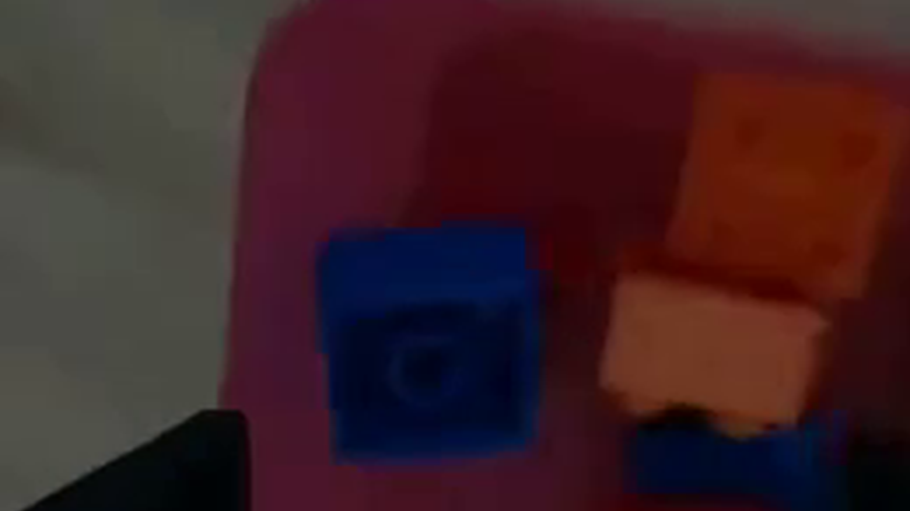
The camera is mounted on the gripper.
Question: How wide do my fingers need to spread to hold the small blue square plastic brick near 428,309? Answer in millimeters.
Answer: 32

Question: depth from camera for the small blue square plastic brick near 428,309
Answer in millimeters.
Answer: 170

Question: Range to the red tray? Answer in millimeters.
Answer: 208

